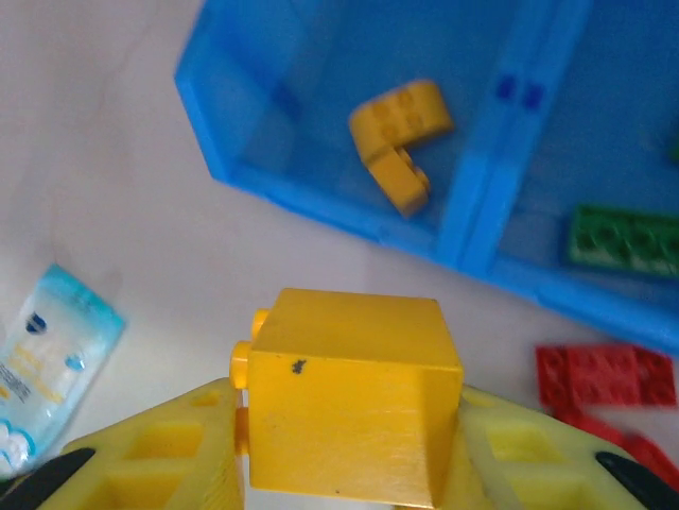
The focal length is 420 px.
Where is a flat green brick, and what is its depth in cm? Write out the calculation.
Position in the image: (621, 240)
Edges: (619, 272), (628, 210)
Span in the image = sqrt((628 - 619)^2 + (272 - 210)^2) = 63 px
True span: about 3.3 cm
Distance from the camera = focal length * true span / span in the image = 420 * 3.3 / 63 = 22.0 cm
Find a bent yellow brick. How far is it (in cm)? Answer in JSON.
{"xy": [395, 136], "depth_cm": 25.5}
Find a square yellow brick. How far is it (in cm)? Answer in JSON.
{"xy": [350, 409], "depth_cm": 7.7}
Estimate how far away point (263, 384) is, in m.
0.076
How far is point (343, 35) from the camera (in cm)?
29.4
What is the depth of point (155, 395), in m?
0.309
